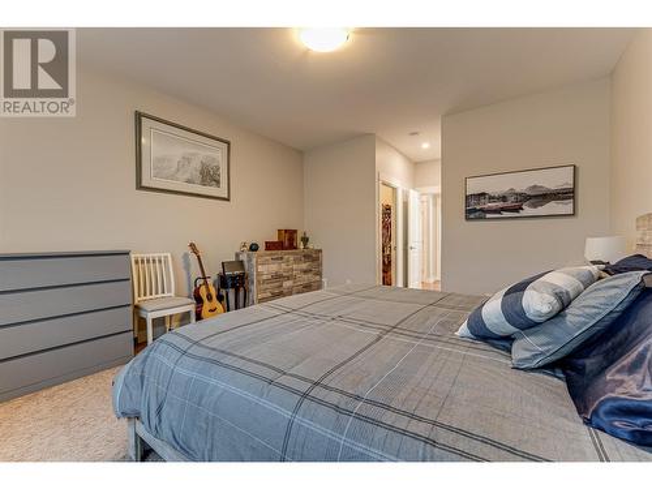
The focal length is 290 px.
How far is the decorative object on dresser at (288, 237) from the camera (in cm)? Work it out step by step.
Opposite edges: (277, 239), (298, 239)
True span: about 31.6 cm
Span in pixels = 298 - 277 = 21 px
Distance = focal length * true span / span in pixels = 290 * 31.6 / 21 = 436.4 cm
